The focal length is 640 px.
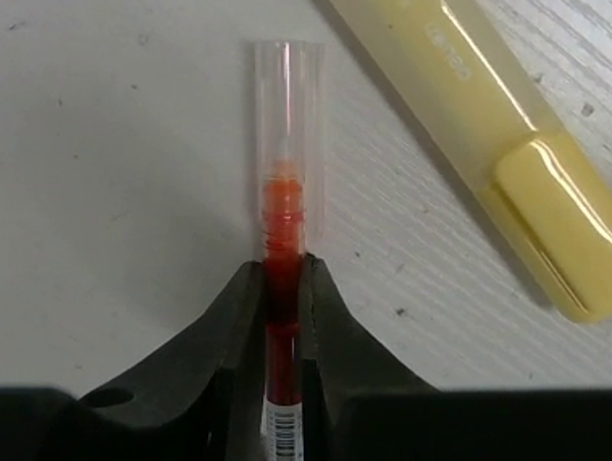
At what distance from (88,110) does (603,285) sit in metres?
0.12

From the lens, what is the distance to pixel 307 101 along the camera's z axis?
0.14 metres

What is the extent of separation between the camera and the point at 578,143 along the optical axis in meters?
0.14

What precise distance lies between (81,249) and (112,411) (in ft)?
0.31

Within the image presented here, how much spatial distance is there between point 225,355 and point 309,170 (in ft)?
0.21

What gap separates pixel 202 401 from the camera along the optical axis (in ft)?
0.23

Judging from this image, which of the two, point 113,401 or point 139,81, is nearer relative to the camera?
point 113,401

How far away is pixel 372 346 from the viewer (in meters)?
0.09

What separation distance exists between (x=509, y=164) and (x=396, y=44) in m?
0.03

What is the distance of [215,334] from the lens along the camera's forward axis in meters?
0.10

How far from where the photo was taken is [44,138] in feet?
0.48

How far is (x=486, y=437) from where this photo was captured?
0.03m

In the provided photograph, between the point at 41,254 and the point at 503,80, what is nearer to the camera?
the point at 503,80

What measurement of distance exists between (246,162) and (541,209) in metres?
0.07

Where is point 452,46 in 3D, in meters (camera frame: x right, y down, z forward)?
(0.029, -0.037, 0.125)

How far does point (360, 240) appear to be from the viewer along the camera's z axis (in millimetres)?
150

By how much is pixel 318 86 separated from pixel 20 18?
0.07m

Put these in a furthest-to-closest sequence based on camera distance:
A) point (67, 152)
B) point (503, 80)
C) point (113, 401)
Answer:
point (67, 152) → point (503, 80) → point (113, 401)

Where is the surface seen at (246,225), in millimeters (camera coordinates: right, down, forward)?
(-14, -1, 150)

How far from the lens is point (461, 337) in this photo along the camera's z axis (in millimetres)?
155

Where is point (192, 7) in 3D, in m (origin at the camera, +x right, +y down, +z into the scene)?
(-0.025, -0.049, 0.137)

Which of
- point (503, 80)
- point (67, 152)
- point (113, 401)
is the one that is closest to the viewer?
point (113, 401)
